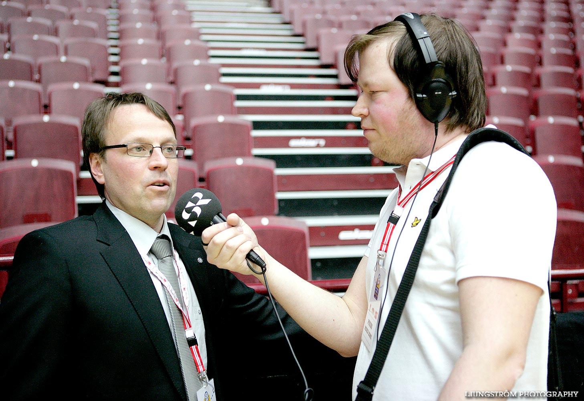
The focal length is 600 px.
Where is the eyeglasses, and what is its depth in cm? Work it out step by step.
Location: (149, 149)
Opposite edges: (102, 147), (184, 152)
Size in pixels = sqrt((184 - 102)^2 + (152 - 147)^2) = 82 px
True size: about 16.3 cm
Depth = focal length * true size / size in pixels = 600 * 16.3 / 82 = 119.3 cm
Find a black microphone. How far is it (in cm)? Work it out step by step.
Location: (204, 216)
Opposite edges: (180, 196), (264, 266)
Size in pixels = sqrt((264 - 180)^2 + (266 - 196)^2) = 109 px
True size: about 18.9 cm
Depth = focal length * true size / size in pixels = 600 * 18.9 / 109 = 104.0 cm
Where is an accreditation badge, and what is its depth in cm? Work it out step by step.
Location: (374, 302)
Opposite edges: (369, 351), (382, 251)
Size in pixels = sqrt((382 - 369)^2 + (351 - 251)^2) = 101 px
True size: about 15.9 cm
Depth = focal length * true size / size in pixels = 600 * 15.9 / 101 = 94.5 cm
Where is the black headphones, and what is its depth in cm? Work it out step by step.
Location: (434, 76)
Opposite edges: (412, 12), (441, 120)
Size in pixels = sqrt((441 - 412)^2 + (120 - 12)^2) = 112 px
True size: about 17.2 cm
Depth = focal length * true size / size in pixels = 600 * 17.2 / 112 = 92.1 cm
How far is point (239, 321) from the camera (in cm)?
128.6
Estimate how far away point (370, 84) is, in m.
0.976
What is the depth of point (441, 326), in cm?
83.8
